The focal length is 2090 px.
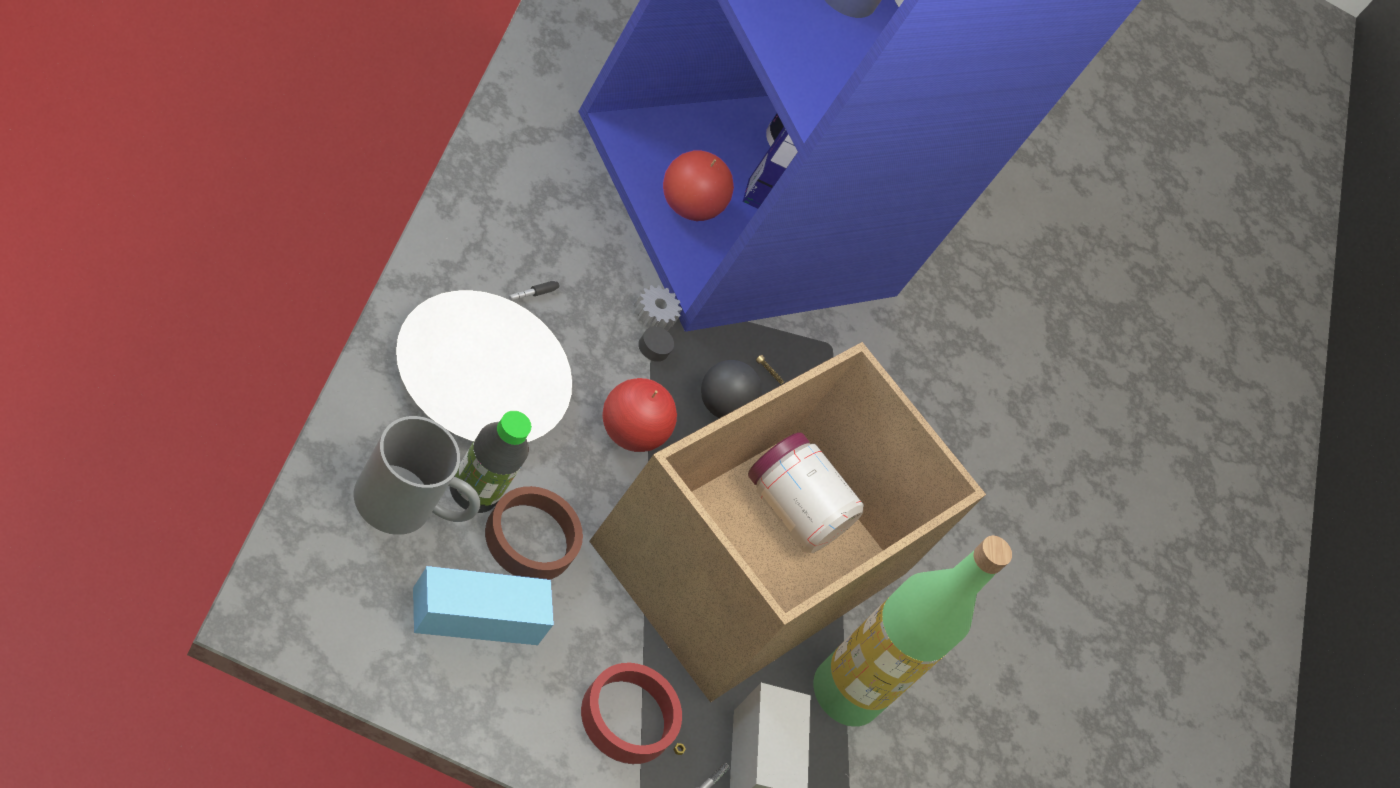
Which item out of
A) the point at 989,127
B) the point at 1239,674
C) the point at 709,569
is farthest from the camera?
the point at 1239,674

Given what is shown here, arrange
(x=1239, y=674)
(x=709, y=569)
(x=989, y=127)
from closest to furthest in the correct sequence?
(x=709, y=569) < (x=989, y=127) < (x=1239, y=674)

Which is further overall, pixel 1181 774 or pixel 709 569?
pixel 1181 774

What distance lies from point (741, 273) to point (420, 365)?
1.167ft

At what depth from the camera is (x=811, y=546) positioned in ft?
6.99

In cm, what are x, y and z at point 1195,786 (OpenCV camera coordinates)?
(52.6, 41.6, 221.5)

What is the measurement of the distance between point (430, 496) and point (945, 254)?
0.83m

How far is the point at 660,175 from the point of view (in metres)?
2.36

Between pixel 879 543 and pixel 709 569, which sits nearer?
pixel 709 569

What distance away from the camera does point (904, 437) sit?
2.12 meters

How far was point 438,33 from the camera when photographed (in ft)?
11.75

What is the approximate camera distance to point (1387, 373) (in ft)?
8.23

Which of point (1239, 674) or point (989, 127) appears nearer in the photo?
point (989, 127)

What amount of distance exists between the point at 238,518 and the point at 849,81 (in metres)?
1.32

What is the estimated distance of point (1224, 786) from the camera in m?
2.23

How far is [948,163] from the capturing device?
218.1 centimetres

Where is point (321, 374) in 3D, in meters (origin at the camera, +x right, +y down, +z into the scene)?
(-0.563, -0.029, 3.109)

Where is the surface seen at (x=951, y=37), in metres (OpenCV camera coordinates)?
(0.235, -0.333, 1.950)

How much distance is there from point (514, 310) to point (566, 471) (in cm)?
18.6

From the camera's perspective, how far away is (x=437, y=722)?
189.8cm

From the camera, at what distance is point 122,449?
290.8 cm

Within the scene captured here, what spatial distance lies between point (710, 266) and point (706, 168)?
0.11 meters

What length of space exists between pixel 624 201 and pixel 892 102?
0.42 meters
